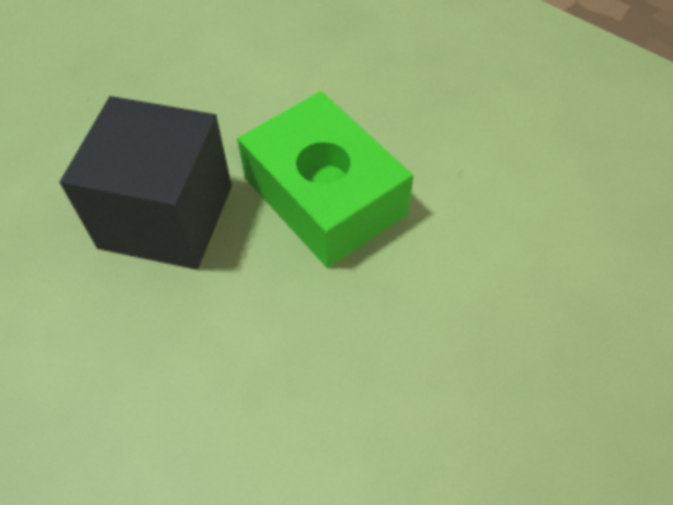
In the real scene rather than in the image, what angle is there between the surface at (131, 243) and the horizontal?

about 90°

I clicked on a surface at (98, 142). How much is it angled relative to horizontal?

about 0°

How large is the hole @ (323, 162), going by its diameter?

about 2 centimetres

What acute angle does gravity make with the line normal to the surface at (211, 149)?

about 90°

